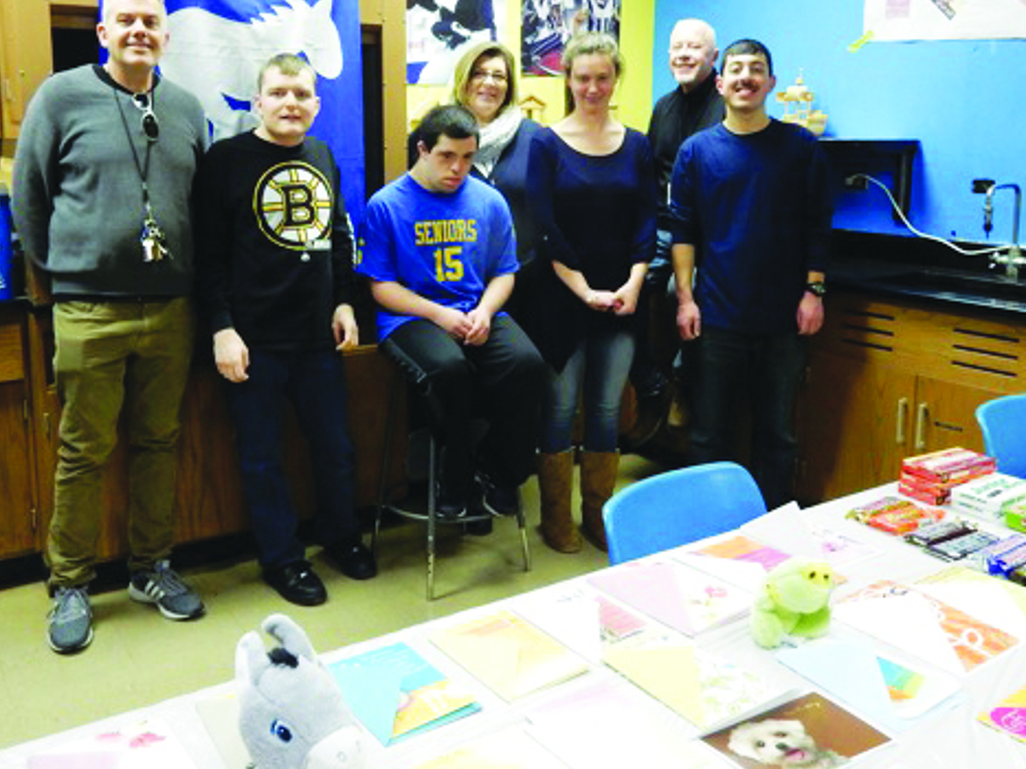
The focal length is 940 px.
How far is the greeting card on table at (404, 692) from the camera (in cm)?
107.9
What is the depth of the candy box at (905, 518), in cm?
158.6
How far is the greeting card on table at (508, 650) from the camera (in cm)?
115.8
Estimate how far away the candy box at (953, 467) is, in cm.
173.6
